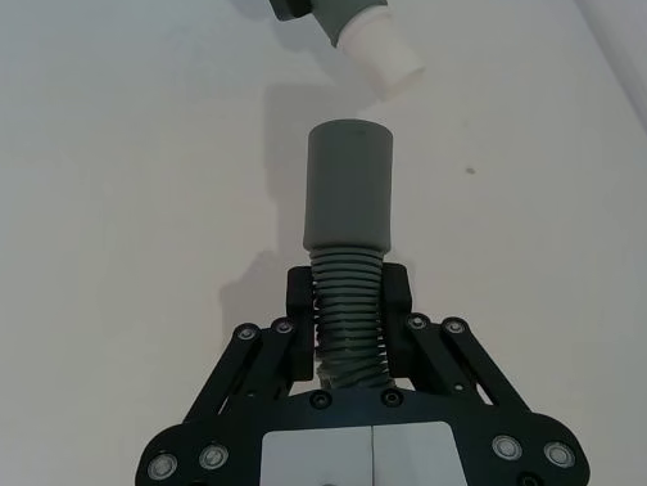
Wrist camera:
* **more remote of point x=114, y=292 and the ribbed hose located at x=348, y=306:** point x=114, y=292
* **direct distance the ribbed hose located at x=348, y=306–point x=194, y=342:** 102 millimeters
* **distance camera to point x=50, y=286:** 226 millimeters
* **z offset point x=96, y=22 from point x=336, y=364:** 127 millimeters
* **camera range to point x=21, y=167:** 246 millimeters
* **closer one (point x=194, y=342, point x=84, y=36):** point x=194, y=342
